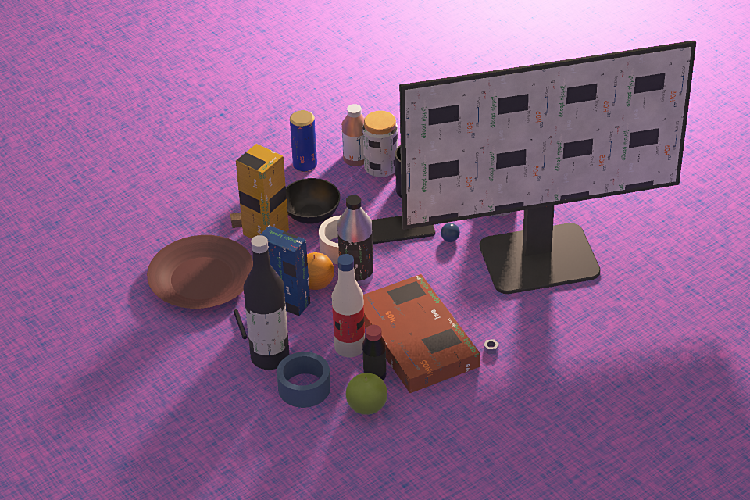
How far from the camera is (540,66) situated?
328.4 centimetres

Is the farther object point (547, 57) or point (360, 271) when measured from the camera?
point (547, 57)

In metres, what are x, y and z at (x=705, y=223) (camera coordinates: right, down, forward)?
(0.688, -0.054, 3.694)

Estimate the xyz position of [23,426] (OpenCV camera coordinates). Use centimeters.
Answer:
(-65.7, 33.1, 332.4)

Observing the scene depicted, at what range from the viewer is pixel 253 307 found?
10.859ft

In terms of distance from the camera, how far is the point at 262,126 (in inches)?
156.24

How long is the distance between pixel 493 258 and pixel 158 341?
69.8 centimetres

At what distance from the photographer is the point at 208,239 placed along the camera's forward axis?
3665 millimetres

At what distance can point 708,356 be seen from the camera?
3414mm

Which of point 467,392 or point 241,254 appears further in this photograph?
point 241,254

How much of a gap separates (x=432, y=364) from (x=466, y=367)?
73 millimetres

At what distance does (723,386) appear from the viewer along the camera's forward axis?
3.357 meters

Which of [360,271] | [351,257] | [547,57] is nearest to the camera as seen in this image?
[351,257]

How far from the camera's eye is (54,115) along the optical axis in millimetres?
4016

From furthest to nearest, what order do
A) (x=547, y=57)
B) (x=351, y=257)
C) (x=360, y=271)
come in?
(x=547, y=57) > (x=360, y=271) > (x=351, y=257)

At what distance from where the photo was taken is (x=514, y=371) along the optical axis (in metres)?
3.398

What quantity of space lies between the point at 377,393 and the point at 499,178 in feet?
1.628

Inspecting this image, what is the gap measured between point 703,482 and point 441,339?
568 mm

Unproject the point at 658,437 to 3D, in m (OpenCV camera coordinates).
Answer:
(0.522, 0.344, 3.268)

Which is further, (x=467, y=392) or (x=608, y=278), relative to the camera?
(x=608, y=278)

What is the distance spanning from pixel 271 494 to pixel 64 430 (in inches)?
16.72

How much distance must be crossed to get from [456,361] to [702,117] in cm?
96.4

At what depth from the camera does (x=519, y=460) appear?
323.4 cm
